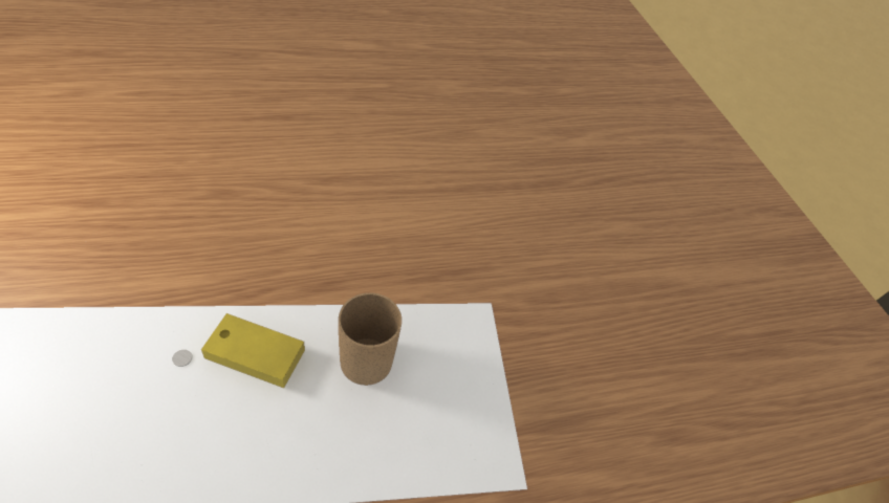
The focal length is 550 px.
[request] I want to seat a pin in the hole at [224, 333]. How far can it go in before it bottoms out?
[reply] about 0.5 centimeters
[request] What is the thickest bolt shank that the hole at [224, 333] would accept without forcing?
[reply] about 1.1 centimeters
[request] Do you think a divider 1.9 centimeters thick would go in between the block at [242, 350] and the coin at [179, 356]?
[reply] no
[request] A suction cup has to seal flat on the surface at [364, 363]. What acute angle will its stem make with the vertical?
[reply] about 88 degrees
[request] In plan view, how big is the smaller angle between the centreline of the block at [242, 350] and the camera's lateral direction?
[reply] about 17 degrees
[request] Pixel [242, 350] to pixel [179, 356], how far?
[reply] about 7.4 centimeters
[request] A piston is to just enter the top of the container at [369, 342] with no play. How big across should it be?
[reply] about 6.3 centimeters
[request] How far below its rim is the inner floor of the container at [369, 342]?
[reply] about 9.3 centimeters
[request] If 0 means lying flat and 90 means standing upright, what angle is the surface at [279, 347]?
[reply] about 0 degrees
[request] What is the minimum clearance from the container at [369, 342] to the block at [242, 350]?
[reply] about 4.2 centimeters
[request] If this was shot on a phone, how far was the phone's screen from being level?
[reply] about 40 degrees
